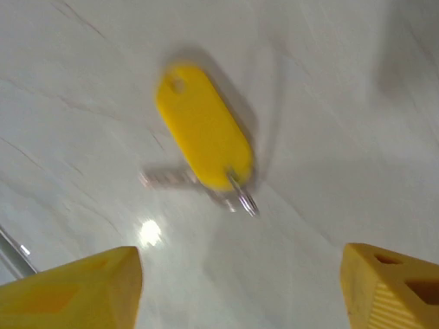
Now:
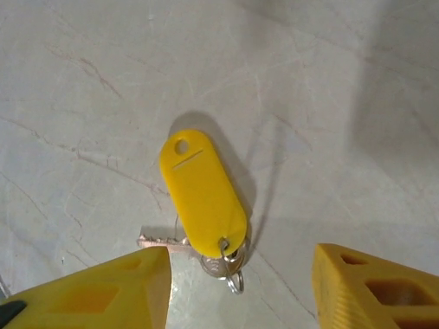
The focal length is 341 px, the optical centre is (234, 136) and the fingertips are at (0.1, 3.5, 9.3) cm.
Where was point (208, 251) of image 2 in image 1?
[217, 185]
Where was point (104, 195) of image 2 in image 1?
[101, 141]
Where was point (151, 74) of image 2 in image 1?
[136, 10]
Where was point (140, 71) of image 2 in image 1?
[123, 8]
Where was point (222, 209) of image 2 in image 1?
[226, 143]
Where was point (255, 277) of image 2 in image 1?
[265, 205]
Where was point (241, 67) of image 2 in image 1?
out of view
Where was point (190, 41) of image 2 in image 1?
out of view
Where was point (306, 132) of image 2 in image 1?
[305, 60]
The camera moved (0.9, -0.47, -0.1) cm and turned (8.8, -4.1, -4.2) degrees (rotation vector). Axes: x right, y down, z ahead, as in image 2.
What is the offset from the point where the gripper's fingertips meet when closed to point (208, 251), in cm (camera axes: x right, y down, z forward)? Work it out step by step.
In image 1: (217, 185)
Lens distortion: small
With the camera's turn undone = (217, 185) rotated by (-8.8, 4.1, 4.2) degrees = (236, 239)
Parallax in x = 236 - 208 = 28 px
Pixels from centre = 236 - 234 = 2 px
Depth = (focal length · move right - pixels from centre · move ahead) / parallax = (341 · 0.9 - 2 · (-0.1)) / 28 = (306.9 - (-0.2)) / 28 = 307.1 / 28 = 11.0 cm
Right of the camera = (x - centre x) · depth / focal length = (208 - 234) · 11.0 / 341 = -0.8 cm
Down from the camera = (y - centre y) · depth / focal length = (251 - 136) · 11.0 / 341 = 3.7 cm
Offset = (right, down, depth) - fingertips = (-0.8, 3.7, 11.0) - (0.1, 3.5, 9.3) = (-0.9, 0.2, 1.7) cm
Would closing now pinch that exact spot? maybe
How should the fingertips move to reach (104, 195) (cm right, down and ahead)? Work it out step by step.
In image 1: (101, 141)
Lens distortion: small
With the camera's turn undone = (101, 141) rotated by (-8.8, 4.1, 4.2) degrees = (125, 184)
Parallax in x = 125 - 104 = 21 px
Pixels from centre = 125 - 234 = -109 px
Depth = (focal length · move right - pixels from centre · move ahead) / parallax = (341 · 0.9 - (-109) · (-0.1)) / 21 = (306.9 - 10.9) / 21 = 296 / 21 = 14.1 cm
Right of the camera = (x - centre x) · depth / focal length = (104 - 234) · 14.1 / 341 = -5.4 cm
Down from the camera = (y - centre y) · depth / focal length = (195 - 136) · 14.1 / 341 = 2.4 cm
Offset = (right, down, depth) - fingertips = (-5.4, 2.4, 14.1) - (0.1, 3.5, 9.3) = (-5.5, -1.1, 4.8) cm
Would closing now pinch that exact spot? no
